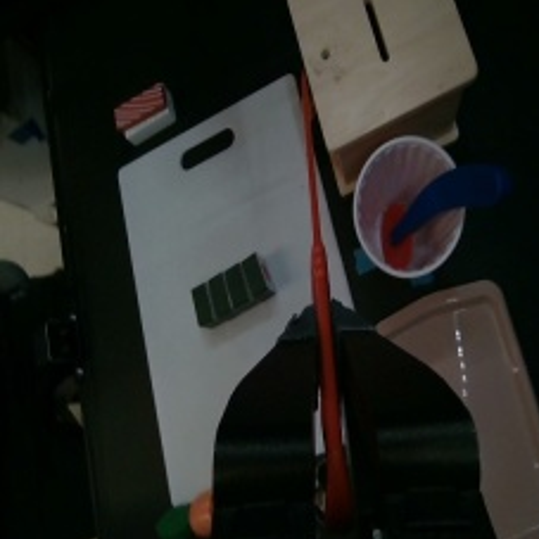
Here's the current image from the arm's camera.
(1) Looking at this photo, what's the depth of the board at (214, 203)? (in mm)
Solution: 509 mm
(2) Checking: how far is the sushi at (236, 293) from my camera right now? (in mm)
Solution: 444 mm
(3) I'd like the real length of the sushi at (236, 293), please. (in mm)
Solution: 95 mm
